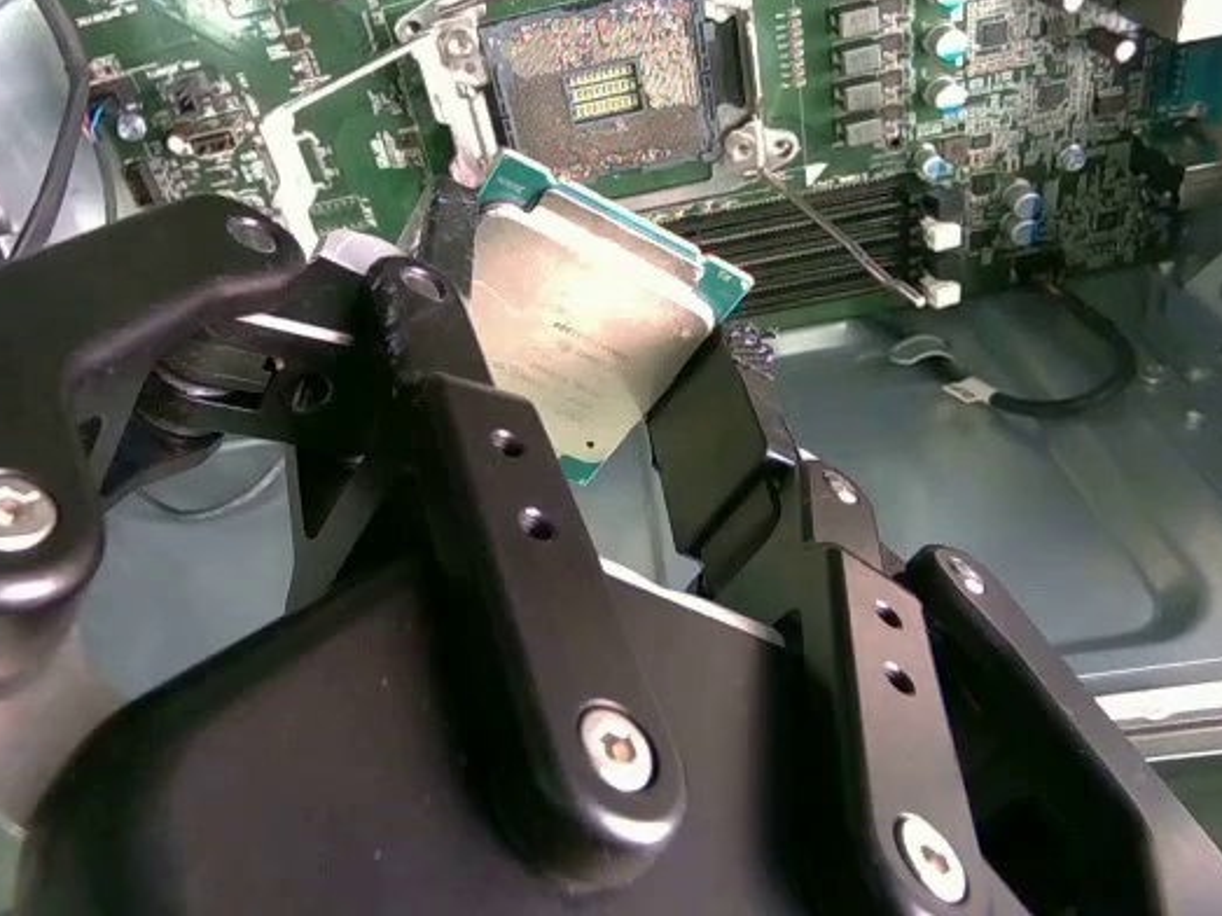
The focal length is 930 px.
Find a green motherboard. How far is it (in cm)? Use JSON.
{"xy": [723, 5], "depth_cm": 24.2}
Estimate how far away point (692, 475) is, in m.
0.136
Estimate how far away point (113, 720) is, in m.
0.061
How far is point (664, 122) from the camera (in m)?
0.260
